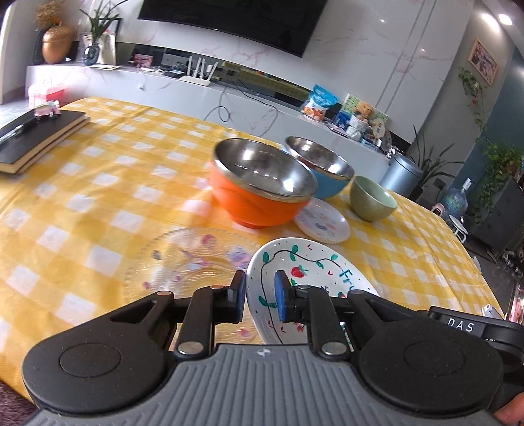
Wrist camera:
To centre the green ceramic bowl at (372, 203) in the frame, would a left or right pan of the camera help? Format: JSON
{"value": "right"}

Of the two upright gridlines in a rule-of-thirds overlay, which one, right or left, is closer to the green ceramic bowl at (372, 203)? Format: JSON
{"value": "right"}

